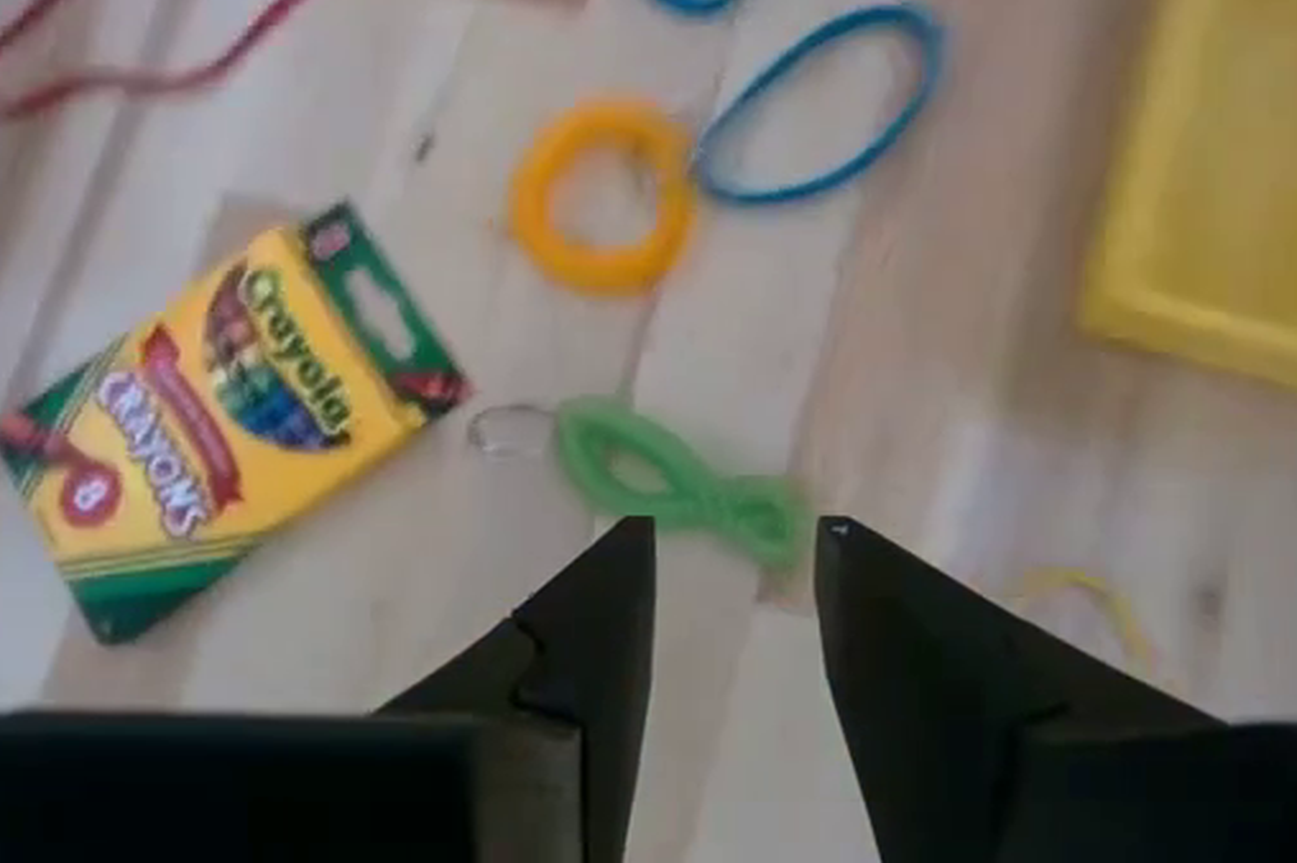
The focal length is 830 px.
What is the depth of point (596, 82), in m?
0.233
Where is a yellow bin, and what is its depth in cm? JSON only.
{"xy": [1282, 261], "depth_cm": 20.1}
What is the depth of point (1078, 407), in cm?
20.4
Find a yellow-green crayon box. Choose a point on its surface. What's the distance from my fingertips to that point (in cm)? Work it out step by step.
Where the fingertips would meet: at (736, 550), depth ≈ 10.9 cm
Yellow-green crayon box: at (256, 394), depth ≈ 21.6 cm
Ahead = object depth - fingertip depth = 21.6 - 10.9 = 10.7 cm
Right of the fingertips ≈ -11.5 cm
Down from the fingertips ≈ -2.2 cm
Distance = sqrt(ahead^2 + right^2 + down^2) = sqrt(10.7^2 + (-11.5)^2 + (-2.2)^2) = 15.9 cm
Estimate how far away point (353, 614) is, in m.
0.216
